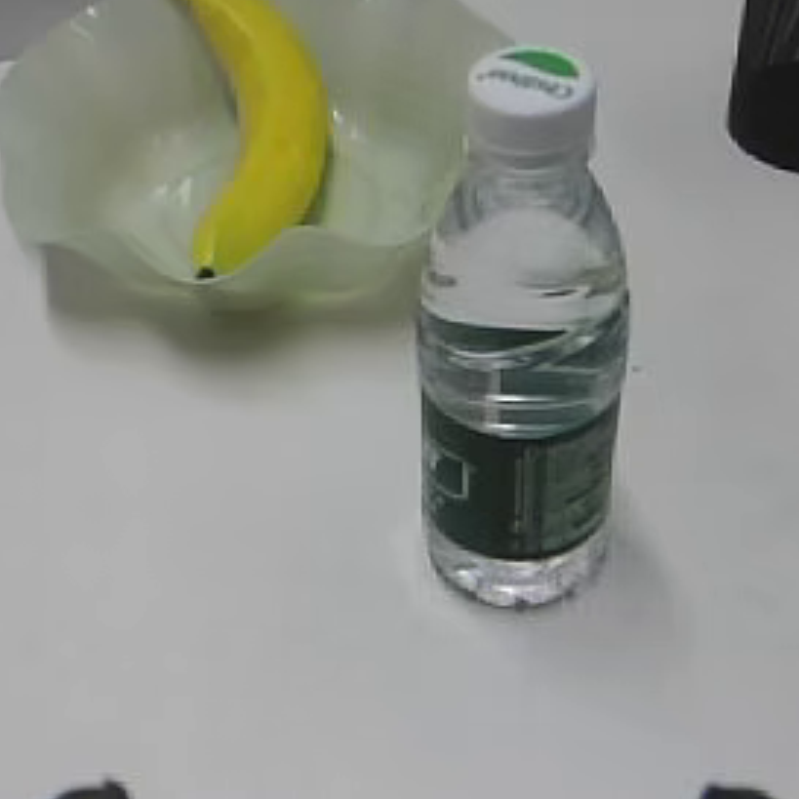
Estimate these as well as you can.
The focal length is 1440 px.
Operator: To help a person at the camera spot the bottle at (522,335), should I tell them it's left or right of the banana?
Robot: right
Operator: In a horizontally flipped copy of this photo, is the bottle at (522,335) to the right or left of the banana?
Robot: left
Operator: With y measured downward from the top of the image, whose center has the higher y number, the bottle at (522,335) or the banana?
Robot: the bottle
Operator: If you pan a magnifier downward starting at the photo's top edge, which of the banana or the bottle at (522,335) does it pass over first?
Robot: the banana
